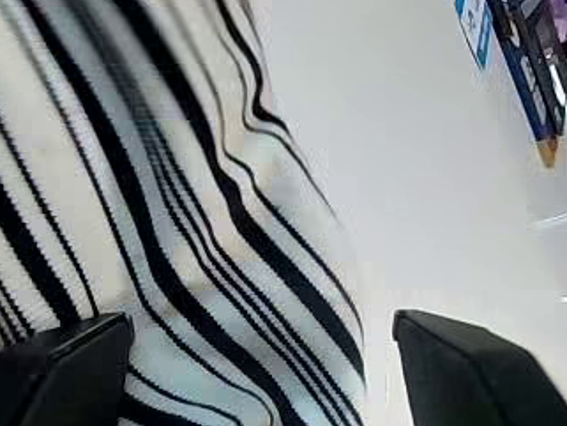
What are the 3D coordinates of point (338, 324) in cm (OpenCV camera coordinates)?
(1.4, 2.9, 13.7)

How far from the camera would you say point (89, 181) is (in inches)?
4.15

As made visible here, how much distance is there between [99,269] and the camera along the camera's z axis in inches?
3.96

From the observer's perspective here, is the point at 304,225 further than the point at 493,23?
No

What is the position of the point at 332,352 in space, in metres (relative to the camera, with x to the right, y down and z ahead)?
(0.013, 0.035, 0.132)

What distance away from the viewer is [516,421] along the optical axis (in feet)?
0.193

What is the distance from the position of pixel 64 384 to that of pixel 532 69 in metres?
0.520

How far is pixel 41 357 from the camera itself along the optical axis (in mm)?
69

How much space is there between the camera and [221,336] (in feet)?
0.373

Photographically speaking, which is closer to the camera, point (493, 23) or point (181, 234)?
point (181, 234)

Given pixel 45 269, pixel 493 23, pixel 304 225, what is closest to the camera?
pixel 45 269

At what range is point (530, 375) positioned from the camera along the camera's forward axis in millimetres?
66

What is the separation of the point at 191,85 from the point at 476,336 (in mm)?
89

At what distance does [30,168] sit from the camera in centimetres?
9.6

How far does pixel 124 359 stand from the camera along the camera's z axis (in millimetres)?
92

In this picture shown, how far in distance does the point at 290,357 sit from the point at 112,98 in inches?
2.71

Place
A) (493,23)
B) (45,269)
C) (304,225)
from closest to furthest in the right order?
(45,269)
(304,225)
(493,23)

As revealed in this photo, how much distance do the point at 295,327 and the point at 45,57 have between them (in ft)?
0.254

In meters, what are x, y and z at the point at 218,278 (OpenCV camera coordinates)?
(-0.015, 0.015, 0.120)

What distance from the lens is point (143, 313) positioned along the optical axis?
10.4cm

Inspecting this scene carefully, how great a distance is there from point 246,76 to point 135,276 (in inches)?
2.81

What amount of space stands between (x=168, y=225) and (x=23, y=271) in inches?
1.34

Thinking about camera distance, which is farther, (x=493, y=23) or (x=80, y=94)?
(x=493, y=23)
